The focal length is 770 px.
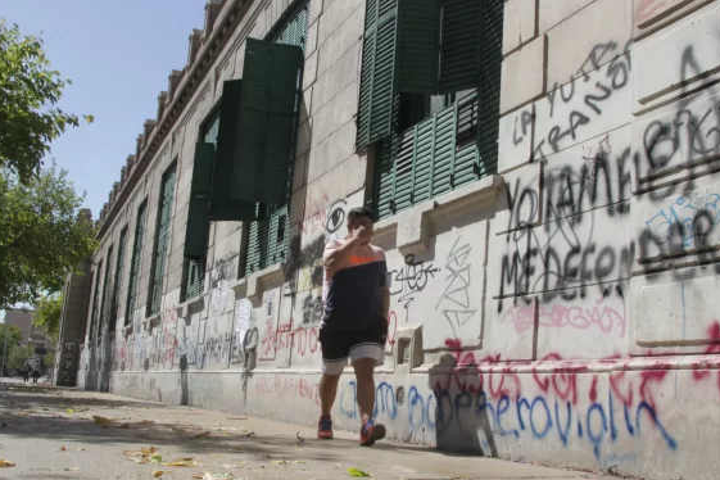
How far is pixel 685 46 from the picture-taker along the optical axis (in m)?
4.23

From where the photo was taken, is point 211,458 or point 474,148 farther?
point 474,148

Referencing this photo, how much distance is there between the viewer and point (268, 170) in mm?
10728

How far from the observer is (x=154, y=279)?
66.0ft

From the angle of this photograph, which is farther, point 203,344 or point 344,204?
point 203,344

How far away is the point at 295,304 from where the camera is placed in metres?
9.59

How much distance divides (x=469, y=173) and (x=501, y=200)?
0.96m

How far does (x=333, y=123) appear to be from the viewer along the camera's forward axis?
30.9 feet

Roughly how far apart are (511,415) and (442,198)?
2.05 metres

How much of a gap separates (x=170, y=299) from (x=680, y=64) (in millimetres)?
14759

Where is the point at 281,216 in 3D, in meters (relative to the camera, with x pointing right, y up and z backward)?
(-1.10, 0.33, -10.85)

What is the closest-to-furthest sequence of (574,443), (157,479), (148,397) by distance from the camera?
(157,479) → (574,443) → (148,397)

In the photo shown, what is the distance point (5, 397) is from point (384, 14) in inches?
418

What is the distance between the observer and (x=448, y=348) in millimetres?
6087

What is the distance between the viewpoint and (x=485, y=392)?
212 inches

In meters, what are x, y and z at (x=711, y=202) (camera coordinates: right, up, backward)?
(1.80, 0.19, -3.91)

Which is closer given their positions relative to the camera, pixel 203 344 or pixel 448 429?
pixel 448 429

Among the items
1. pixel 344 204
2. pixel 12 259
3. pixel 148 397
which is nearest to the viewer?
pixel 344 204

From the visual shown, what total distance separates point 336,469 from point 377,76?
494 centimetres

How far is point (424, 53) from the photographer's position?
23.0 ft

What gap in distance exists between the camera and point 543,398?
4787mm

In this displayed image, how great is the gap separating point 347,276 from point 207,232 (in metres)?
9.62

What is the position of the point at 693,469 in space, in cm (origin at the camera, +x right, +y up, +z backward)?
(162, -111, -367)
